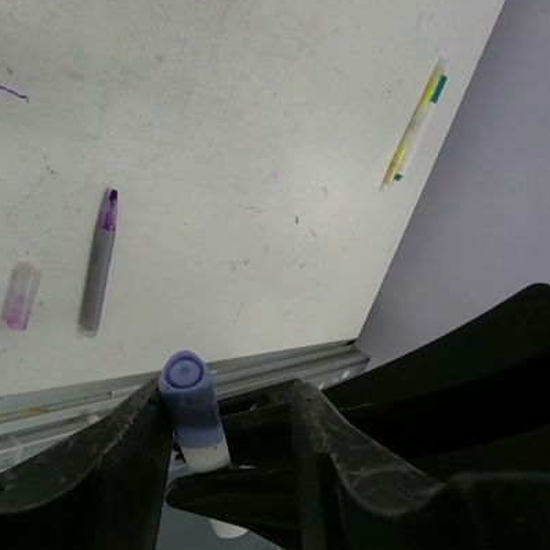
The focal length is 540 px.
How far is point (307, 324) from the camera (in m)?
0.66
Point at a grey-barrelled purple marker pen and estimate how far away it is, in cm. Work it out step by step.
Location: (105, 234)
Edge pixels: (87, 331), (112, 190)
Apparent size = √((112 − 87)² + (331 − 190)²) = 143 px
True size ≈ 10.0 cm
Depth = focal length × true size ÷ apparent size = 540 × 10.0 ÷ 143 = 37.8 cm
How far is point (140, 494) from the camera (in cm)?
10.6
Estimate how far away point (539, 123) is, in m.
0.68
